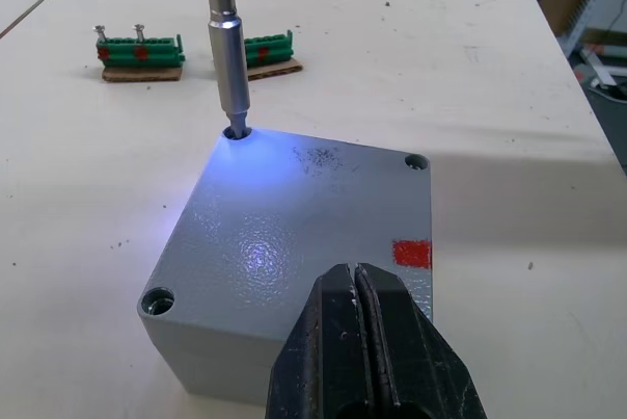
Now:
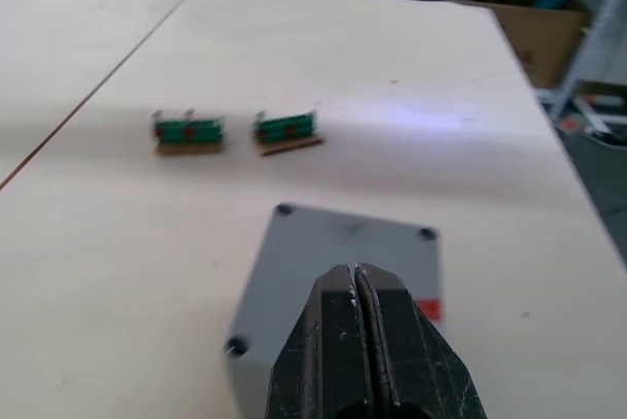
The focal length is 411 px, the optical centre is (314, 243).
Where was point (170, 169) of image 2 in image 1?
[119, 97]
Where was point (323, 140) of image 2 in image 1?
[302, 67]
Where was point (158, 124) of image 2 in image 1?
[102, 40]
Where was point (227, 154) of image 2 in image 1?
[188, 80]
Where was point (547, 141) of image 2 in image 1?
[560, 75]
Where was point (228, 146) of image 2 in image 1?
[190, 70]
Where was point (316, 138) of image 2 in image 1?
[294, 64]
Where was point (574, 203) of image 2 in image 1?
[589, 144]
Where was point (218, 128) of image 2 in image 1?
[177, 48]
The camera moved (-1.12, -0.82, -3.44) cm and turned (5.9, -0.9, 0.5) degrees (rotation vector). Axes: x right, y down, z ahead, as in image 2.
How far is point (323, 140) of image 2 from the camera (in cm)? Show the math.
Same point in image 1: (302, 67)
Lens distortion: small
Corrected for the turn = (302, 67) rotated by (-5.9, 0.9, -0.5) degrees = (307, 115)
Disparity in y = 115 − 140 = -25 px
Pixels from centre = 115 − 243 = -128 px
Depth = (focal length × move down − pixels from centre × move ahead) ÷ disparity = (411 × (-0.82) − (-128) × (-3.44)) ÷ (-25) = (-337.02 − 440.32) ÷ (-25) = -777.34 ÷ (-25) = 31.1 cm
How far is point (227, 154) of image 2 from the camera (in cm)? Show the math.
Same point in image 1: (188, 80)
Lens distortion: small
Corrected for the turn = (188, 80) rotated by (-5.9, 0.9, -0.5) degrees = (198, 129)
Disparity in x = 198 − 227 = -29 px
Pixels from centre = 198 − 314 = -116 px
Depth = (focal length × move right − pixels from centre × move ahead) ÷ disparity = (411 × (-1.12) − (-116) × (-3.44)) ÷ (-29) = (-460.32 − 399.04) ÷ (-29) = -859.36 ÷ (-29) = 29.6 cm
